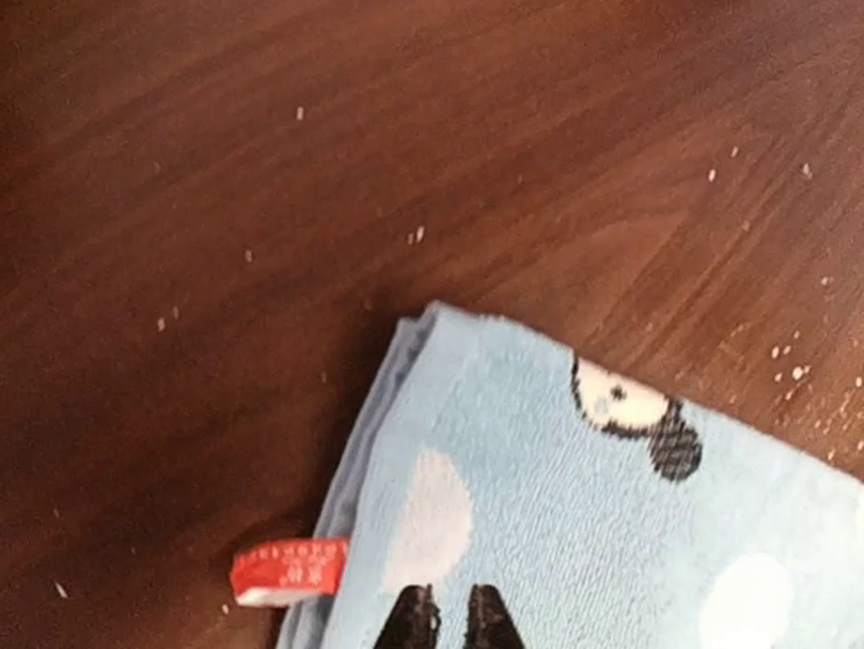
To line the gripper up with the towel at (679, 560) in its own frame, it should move 0.077m to the right and 0.064m down.
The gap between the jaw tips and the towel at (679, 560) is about 0.118m.
